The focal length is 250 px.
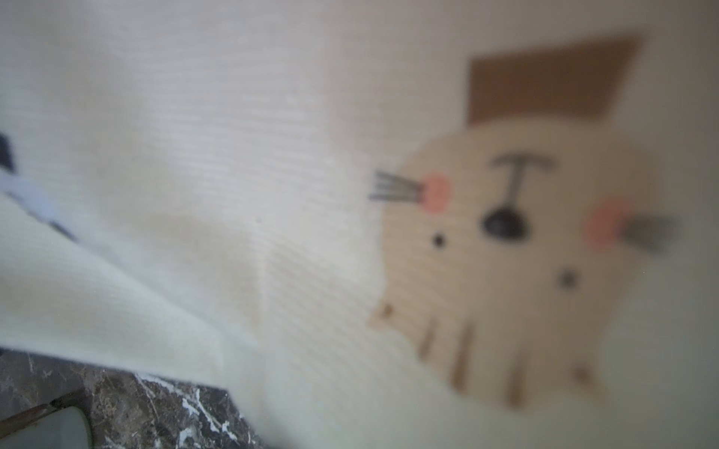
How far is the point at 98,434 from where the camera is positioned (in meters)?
0.248

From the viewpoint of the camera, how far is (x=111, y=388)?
24.2 centimetres

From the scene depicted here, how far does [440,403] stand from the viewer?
57 millimetres

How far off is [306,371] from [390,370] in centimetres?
2.4

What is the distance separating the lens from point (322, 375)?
6.7 centimetres

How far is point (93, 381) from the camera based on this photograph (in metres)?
0.256

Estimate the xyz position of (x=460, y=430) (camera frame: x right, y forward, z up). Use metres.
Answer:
(0.023, 0.055, -0.042)

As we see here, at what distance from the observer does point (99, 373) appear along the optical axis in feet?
0.827

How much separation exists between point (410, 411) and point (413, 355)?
12mm

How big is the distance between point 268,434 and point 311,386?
0.027 meters

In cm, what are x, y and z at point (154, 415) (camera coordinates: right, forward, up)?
(-17.3, 21.4, -15.2)

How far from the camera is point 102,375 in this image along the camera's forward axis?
250 millimetres

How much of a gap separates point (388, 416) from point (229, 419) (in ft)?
0.579

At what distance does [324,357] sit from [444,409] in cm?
3.1

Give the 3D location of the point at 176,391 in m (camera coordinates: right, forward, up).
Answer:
(-0.146, 0.204, -0.127)

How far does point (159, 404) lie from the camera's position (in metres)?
0.212

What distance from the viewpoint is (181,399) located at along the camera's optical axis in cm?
20.1
